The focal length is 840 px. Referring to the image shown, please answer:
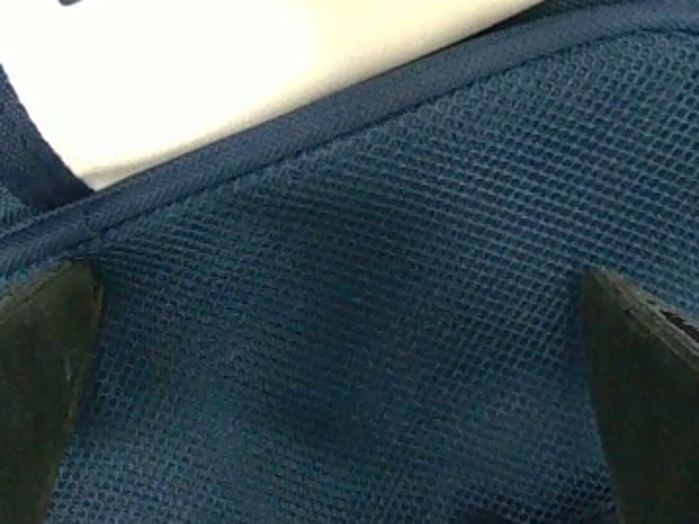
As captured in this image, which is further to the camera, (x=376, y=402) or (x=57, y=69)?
(x=376, y=402)

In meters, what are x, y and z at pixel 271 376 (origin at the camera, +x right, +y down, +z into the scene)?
(-0.013, 0.020, 0.149)

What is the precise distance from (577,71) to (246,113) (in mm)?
53

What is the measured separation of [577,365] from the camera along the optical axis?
154 mm

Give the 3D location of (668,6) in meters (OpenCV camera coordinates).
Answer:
(0.052, -0.042, 0.132)

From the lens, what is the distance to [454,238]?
0.14 m

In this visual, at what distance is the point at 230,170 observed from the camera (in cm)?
13.2

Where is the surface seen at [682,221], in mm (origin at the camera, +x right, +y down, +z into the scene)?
(58, -7, 146)

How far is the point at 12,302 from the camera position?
121mm

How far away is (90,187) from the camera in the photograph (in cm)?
13.3

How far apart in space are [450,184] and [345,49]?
28 millimetres

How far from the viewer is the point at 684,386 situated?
0.331ft

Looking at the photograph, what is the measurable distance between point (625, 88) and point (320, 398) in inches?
2.91

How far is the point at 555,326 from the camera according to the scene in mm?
151

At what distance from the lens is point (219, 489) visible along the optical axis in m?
0.16

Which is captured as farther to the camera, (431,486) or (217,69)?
(431,486)

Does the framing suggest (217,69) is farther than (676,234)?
No

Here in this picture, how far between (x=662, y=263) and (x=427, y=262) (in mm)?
43

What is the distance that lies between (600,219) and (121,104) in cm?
8.1

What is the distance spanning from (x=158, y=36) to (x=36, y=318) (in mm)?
45

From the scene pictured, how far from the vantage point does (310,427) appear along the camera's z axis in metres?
0.15
